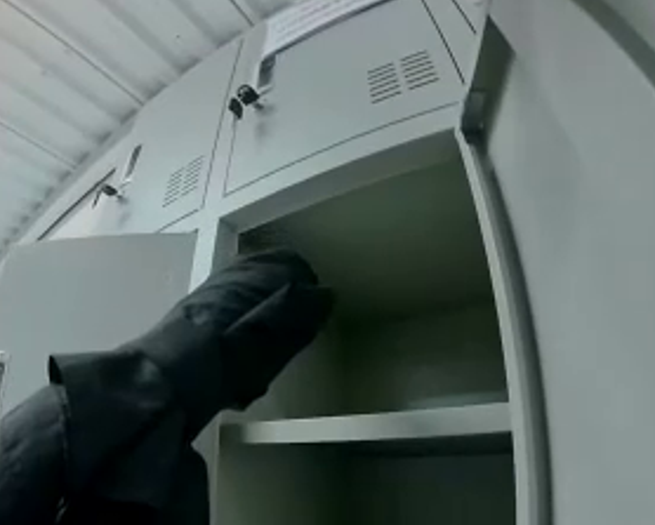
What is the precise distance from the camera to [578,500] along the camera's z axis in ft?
0.388

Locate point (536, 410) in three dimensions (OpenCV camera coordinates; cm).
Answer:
(11.2, 7.1, 16.2)

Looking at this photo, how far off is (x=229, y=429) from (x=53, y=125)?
2353 millimetres

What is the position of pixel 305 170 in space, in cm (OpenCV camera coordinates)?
(-2.0, -8.7, 34.8)

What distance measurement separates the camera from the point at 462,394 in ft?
1.790

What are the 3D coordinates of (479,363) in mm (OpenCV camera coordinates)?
(258, 158, 558)

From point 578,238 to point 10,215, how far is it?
338.5 cm

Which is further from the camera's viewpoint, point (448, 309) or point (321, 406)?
point (448, 309)

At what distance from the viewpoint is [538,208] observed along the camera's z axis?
191mm

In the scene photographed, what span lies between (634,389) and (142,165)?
669mm

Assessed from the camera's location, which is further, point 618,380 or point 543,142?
point 543,142

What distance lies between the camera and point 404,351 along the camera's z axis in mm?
630

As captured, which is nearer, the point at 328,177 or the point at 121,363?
the point at 121,363

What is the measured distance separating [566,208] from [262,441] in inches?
11.20

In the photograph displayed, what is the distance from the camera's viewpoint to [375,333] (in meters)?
0.671

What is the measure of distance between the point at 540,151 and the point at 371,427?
0.701 ft

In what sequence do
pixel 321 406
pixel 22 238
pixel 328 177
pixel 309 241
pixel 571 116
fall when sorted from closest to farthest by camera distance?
pixel 571 116 → pixel 328 177 → pixel 309 241 → pixel 321 406 → pixel 22 238

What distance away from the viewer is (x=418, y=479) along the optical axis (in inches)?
19.97

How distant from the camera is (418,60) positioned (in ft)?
1.173

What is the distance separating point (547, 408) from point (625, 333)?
73mm

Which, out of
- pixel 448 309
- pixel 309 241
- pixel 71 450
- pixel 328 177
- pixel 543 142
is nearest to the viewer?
pixel 71 450

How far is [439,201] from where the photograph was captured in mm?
385

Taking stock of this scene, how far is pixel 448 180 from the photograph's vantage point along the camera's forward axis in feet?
1.183
